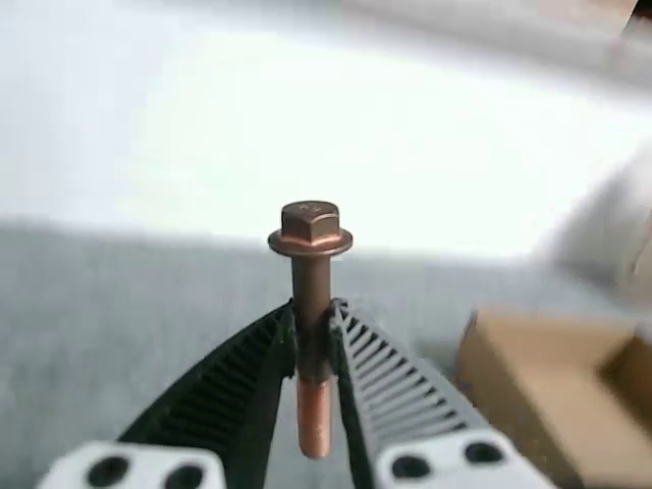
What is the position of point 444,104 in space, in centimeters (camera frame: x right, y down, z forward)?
(11.8, -14.0, 45.8)

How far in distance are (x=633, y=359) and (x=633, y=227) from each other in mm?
288

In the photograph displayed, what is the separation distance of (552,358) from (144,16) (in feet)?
1.386

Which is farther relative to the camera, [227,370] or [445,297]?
[445,297]

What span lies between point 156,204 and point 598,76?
0.468 m

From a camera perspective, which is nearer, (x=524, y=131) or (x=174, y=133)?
(x=174, y=133)

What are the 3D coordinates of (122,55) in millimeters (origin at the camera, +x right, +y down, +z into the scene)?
(-164, -153, 373)

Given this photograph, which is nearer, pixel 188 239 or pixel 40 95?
pixel 40 95

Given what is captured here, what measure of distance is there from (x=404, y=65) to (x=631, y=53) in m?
0.235

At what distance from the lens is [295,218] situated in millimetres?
114

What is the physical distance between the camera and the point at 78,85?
37.6 cm

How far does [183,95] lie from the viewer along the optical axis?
0.398 m

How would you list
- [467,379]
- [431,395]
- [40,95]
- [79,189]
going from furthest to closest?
[79,189]
[40,95]
[467,379]
[431,395]

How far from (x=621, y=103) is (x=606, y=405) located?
13.05 inches

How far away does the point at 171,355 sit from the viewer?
1.020ft

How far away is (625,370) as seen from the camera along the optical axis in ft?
1.236

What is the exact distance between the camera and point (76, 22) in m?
0.356

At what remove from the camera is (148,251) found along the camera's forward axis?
0.422 meters

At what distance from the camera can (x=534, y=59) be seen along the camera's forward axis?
0.457 meters

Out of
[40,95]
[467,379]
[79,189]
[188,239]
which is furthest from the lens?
[188,239]

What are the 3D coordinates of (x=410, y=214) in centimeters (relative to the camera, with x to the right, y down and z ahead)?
(9.3, -3.3, 50.5)

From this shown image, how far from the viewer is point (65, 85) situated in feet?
1.225

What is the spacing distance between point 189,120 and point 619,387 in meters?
0.429
